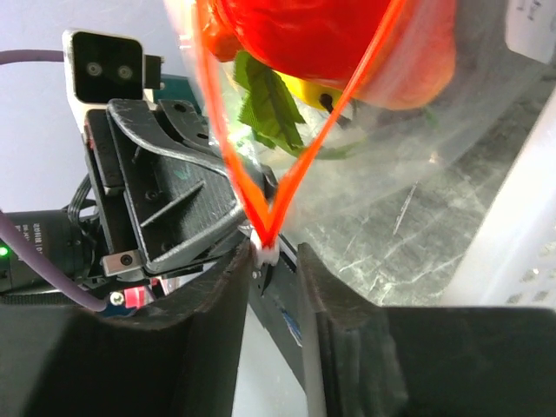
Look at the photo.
A string stretched from pixel (284,37) to the zipper at (265,233) would measure 6.7 cm.
A string stretched from pixel (110,122) to pixel (224,180) would measure 9.6 cm.
A straight line from pixel (61,227) to pixel (303,252) would be 18.6 cm long.
As the crow flies, pixel (151,102) to pixel (100,82) is 3.4 cm.
Looking through the camera, the zipper at (265,233) is about 12.8 cm away.
